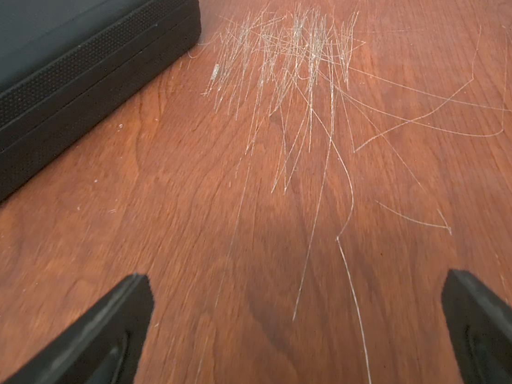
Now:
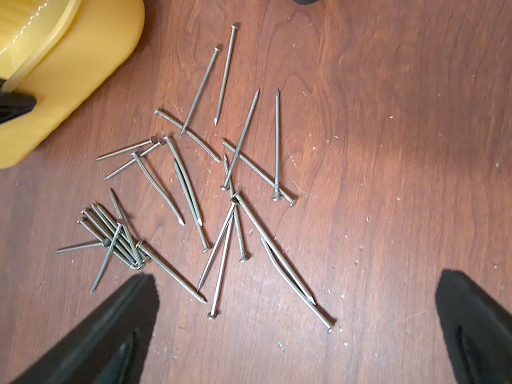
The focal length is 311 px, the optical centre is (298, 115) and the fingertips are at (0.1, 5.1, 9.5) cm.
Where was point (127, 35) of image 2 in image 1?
out of view
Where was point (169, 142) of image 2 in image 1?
out of view
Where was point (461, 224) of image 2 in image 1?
out of view
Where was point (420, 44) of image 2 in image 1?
[102, 279]
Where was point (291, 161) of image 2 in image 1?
out of view
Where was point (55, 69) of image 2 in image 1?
out of view
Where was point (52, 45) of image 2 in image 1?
out of view
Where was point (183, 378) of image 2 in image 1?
out of view
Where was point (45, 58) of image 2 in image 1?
out of view
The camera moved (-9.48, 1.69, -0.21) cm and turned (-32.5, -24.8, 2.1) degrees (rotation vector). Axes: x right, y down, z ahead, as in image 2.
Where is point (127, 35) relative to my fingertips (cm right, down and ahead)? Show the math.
Same point in image 1: out of view, so can't triangulate
Depth ≈ 24.9 cm
Right of the camera ≈ -13.6 cm
Down from the camera ≈ -5.9 cm
From the fingertips = (right, down, depth) - fingertips = (-13.6, -5.9, 24.9) - (0.1, 5.1, 9.5) = (-13.7, -11.0, 15.4) cm
Between the fingers? no
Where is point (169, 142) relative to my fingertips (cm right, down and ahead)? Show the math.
Same point in image 1: out of view, so can't triangulate
Depth ≈ 25.1 cm
Right of the camera ≈ -10.4 cm
Down from the camera ≈ 2.0 cm
From the fingertips = (right, down, depth) - fingertips = (-10.4, 2.0, 25.1) - (0.1, 5.1, 9.5) = (-10.5, -3.1, 15.6) cm
Between the fingers? no
